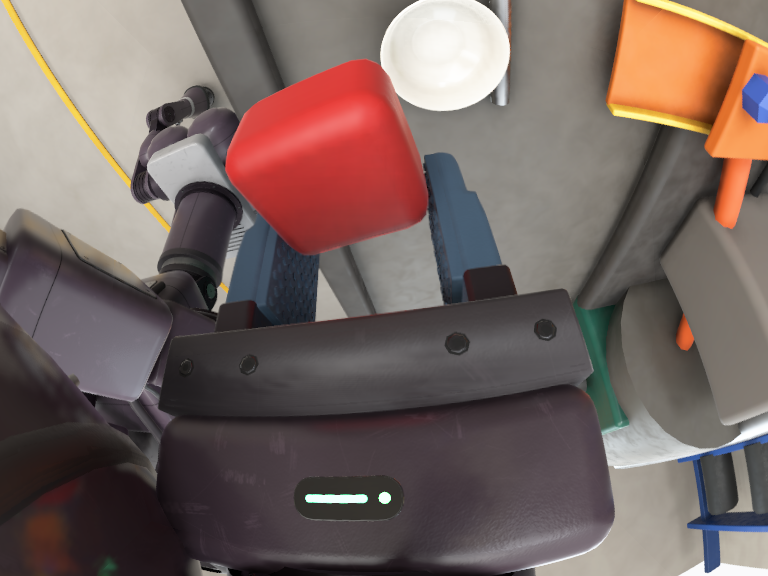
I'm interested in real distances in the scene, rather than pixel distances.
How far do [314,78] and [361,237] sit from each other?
0.046m

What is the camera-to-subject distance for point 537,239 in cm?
52.9

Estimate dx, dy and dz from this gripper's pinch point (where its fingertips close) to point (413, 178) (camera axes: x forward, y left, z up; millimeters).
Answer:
(-46, -14, -5)

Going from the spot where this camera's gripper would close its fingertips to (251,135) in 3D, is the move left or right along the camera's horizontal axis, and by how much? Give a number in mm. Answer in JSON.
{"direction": "left", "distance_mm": 24}

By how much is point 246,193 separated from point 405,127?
0.140 ft

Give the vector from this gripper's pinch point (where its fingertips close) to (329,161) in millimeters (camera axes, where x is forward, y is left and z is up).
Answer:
(-56, 5, -4)

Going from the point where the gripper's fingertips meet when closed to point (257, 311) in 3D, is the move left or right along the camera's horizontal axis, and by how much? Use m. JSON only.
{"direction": "left", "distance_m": 0.026}

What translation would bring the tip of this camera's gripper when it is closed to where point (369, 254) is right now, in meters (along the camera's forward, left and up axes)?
(0.403, 0.016, 0.020)

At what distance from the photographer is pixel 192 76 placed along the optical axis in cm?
98.8

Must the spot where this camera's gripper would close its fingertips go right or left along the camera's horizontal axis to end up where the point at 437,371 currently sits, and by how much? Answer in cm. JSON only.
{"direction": "right", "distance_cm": 1.7}

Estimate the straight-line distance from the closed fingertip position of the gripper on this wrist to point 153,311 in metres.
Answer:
0.232

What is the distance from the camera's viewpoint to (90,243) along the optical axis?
5.339 feet

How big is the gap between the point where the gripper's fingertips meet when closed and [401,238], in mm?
380

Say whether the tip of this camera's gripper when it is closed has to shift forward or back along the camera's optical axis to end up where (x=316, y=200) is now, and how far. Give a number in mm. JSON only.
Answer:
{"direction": "back", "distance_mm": 46}

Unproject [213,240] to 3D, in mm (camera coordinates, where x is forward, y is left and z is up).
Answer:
(717, 389, 108)

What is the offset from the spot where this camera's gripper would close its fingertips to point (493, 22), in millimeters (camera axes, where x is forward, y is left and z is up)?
(85, -96, 184)

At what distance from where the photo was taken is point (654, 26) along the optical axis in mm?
184

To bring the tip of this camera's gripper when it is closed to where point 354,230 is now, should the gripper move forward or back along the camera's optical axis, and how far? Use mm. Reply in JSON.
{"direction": "back", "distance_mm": 35}

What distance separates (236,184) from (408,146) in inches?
1.67

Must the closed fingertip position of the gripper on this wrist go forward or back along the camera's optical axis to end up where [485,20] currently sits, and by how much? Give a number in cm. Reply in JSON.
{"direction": "forward", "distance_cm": 9.2}
